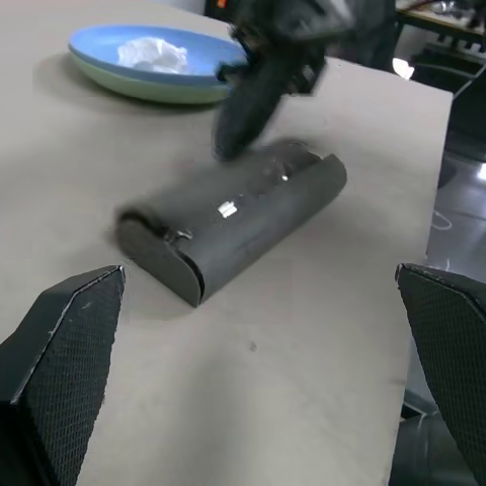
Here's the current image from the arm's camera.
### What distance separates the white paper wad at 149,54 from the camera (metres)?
roughly 0.35 metres

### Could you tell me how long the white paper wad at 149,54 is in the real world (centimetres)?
roughly 6 centimetres

